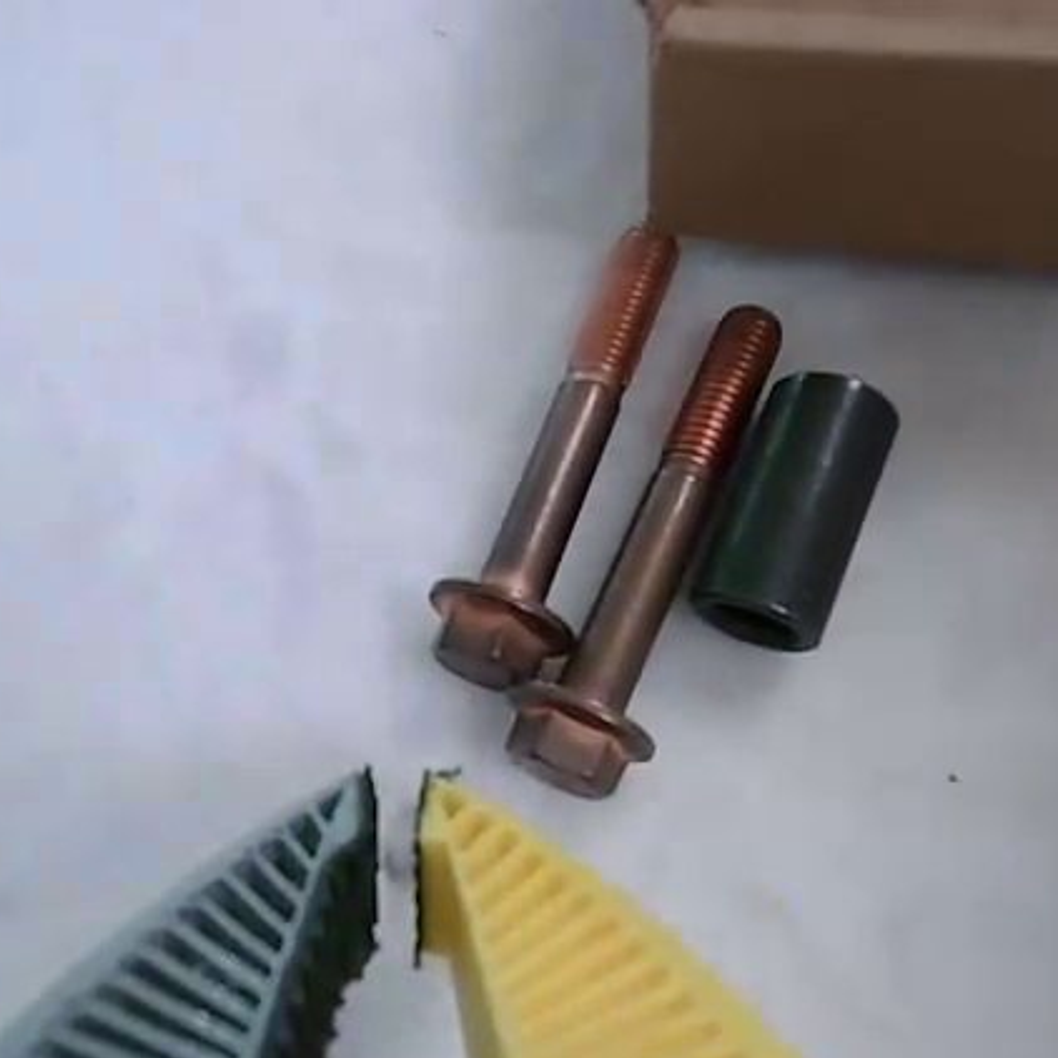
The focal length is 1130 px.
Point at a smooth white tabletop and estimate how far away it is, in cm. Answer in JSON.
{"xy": [18, 377], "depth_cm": 19.3}
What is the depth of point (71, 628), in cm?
17.7
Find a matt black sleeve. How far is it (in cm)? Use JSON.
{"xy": [793, 510], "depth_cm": 14.5}
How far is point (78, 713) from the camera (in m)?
0.172
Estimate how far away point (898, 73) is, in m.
0.141
